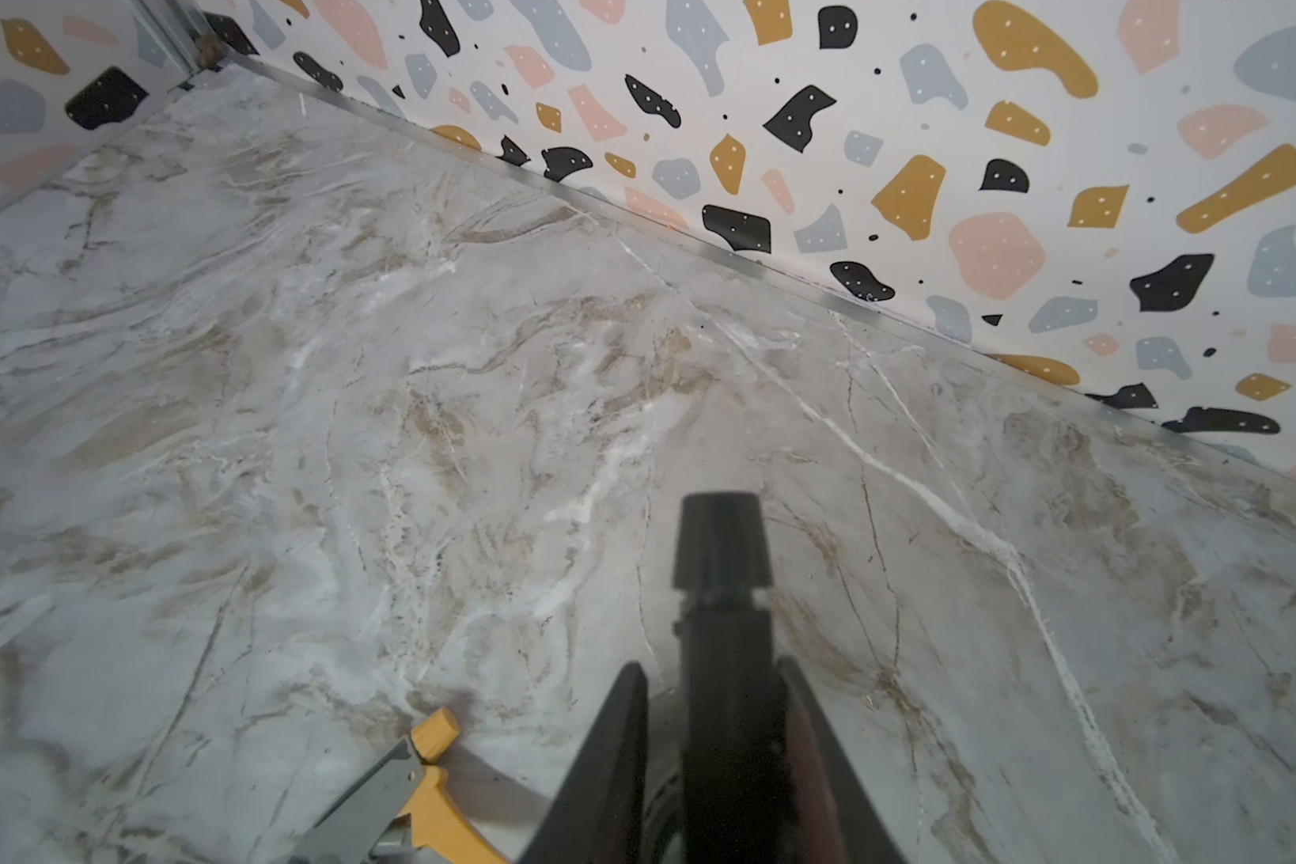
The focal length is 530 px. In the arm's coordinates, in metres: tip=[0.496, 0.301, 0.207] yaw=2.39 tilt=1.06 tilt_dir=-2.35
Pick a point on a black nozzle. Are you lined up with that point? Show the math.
Black nozzle: pixel (721, 572)
Spot straight below the gripper: (713, 689)
Gap right in the image: about -0.001 m
Gap up in the image: about 0.011 m
Image right, in the arm's axes = (cos(yaw), sin(yaw)) = (cos(2.39), sin(2.39)) = (-0.731, 0.683)
Image up, in the arm's axes = (-sin(yaw), cos(yaw)) = (-0.683, -0.731)
Move = gap right * image right + gap up * image up = -0.001 * (-0.731, 0.683) + 0.011 * (-0.683, -0.731) = (-0.007, -0.009) m
Target = tip + move = (0.496, 0.301) + (-0.007, -0.009) = (0.489, 0.292) m
Distance to move = sqrt((-0.007)^2 + (-0.009)^2) = 0.011 m
Lined up (within 0.02 m)? 0.011 < 0.02, so yes
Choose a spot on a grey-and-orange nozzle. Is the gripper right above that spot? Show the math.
Grey-and-orange nozzle: pixel (405, 803)
Spot straight below the gripper: (713, 689)
Gap right in the image: about -0.116 m
Gap up in the image: about -0.022 m
Image right, in the arm's axes = (cos(yaw), sin(yaw)) = (cos(2.39), sin(2.39)) = (-0.731, 0.683)
Image up, in the arm's axes = (-sin(yaw), cos(yaw)) = (-0.683, -0.731)
Move = gap right * image right + gap up * image up = -0.116 * (-0.731, 0.683) + (-0.022) * (-0.683, -0.731) = (0.100, -0.063) m
Target = tip + move = (0.496, 0.301) + (0.100, -0.063) = (0.596, 0.238) m
Distance to move = sqrt(0.100^2 + (-0.063)^2) = 0.118 m
Lined up (within 0.02 m)? 0.118 >= 0.02, so no
